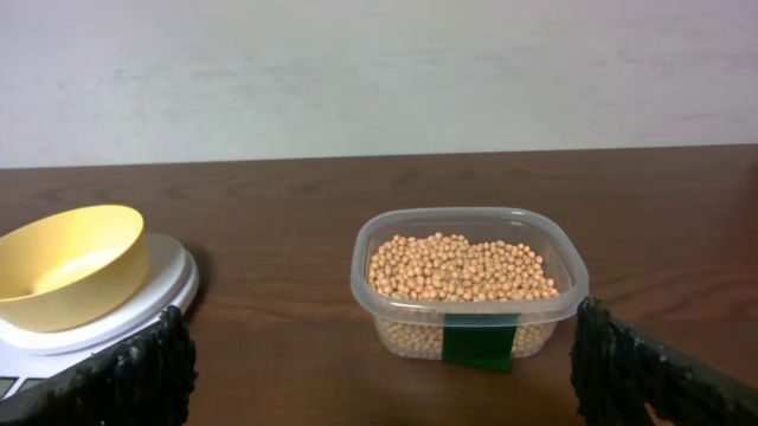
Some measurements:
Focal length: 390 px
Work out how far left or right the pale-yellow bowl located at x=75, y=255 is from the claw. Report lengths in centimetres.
I'd say 26.6cm left.

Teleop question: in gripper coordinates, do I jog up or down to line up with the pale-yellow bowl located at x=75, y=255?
Move down.

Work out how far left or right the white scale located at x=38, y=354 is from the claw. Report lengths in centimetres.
I'd say 24.4cm left.

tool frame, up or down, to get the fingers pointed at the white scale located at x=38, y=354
You'd move down.

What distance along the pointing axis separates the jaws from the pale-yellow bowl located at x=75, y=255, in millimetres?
I'd say 215mm.

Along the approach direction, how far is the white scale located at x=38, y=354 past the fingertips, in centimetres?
I'd say 13.3cm.

